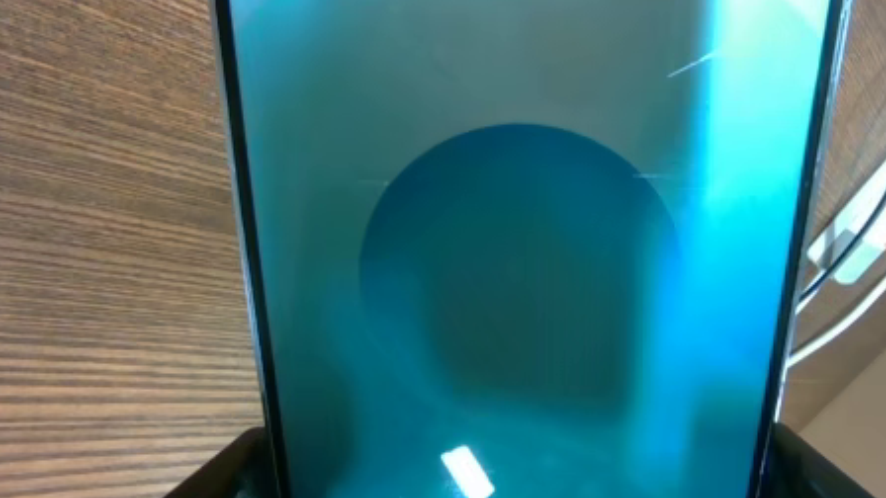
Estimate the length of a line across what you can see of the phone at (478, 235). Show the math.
Real span ≈ 7.1 cm
Opposite edges: (242, 234), (802, 237)
Span in pixels = √((802 − 242)² + (237 − 234)²) = 560 px
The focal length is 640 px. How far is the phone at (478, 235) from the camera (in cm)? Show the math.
Depth = focal length × real span / span in pixels = 640 × 7.1 / 560 = 8.1 cm
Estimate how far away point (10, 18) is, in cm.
12.3
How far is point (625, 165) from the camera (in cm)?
7.8
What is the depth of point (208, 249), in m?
0.180
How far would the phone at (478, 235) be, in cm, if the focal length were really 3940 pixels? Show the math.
Depth = focal length × real span / span in pixels = 3940 × 7.1 / 560 = 50.0 cm
